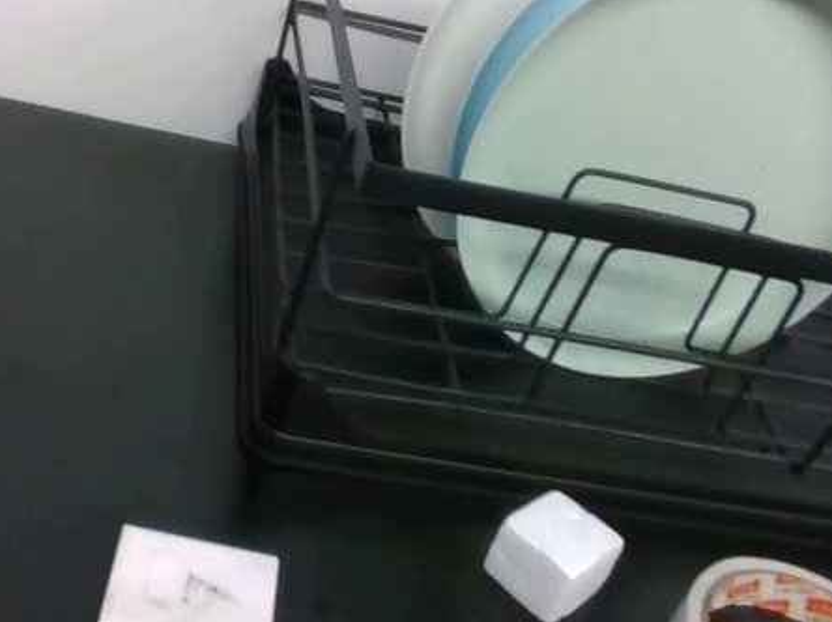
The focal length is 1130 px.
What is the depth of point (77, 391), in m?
0.455
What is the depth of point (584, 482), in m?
0.466
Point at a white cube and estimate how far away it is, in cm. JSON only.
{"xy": [556, 553], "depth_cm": 40.9}
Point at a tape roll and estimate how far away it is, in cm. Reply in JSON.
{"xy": [767, 583], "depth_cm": 44.6}
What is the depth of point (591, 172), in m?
0.484
